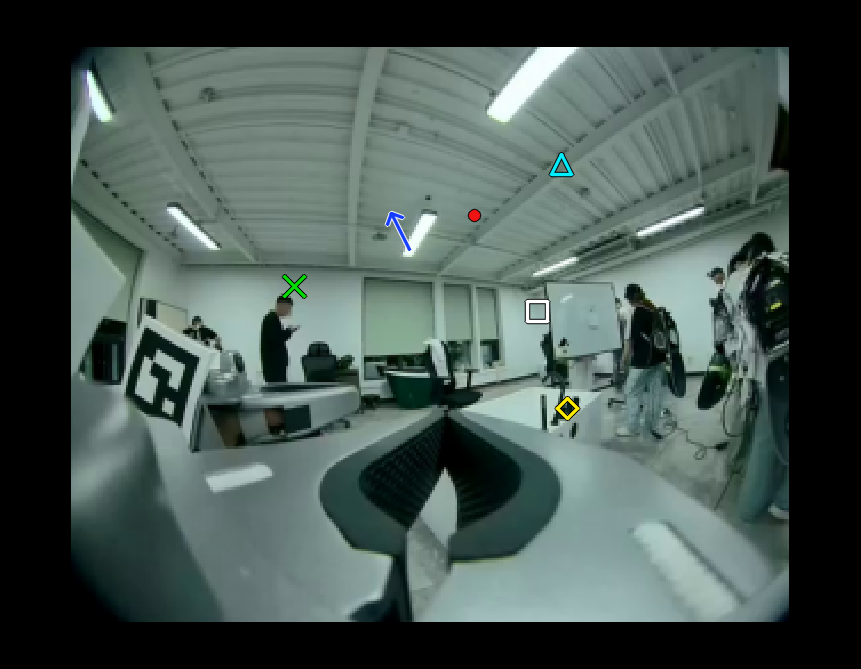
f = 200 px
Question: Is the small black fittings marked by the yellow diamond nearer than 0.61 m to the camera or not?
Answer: No.

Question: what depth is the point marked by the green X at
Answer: 3.4 m.

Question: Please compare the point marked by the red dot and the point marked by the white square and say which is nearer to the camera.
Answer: The point marked by the red dot.

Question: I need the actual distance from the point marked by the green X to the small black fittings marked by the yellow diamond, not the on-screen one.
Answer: 4.4 m.

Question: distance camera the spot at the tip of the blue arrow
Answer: 2.3 m.

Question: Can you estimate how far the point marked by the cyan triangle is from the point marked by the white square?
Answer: 4.2 m.

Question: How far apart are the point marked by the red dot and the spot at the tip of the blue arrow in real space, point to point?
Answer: 1.1 m.

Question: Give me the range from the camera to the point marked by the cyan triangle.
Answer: 1.3 m.

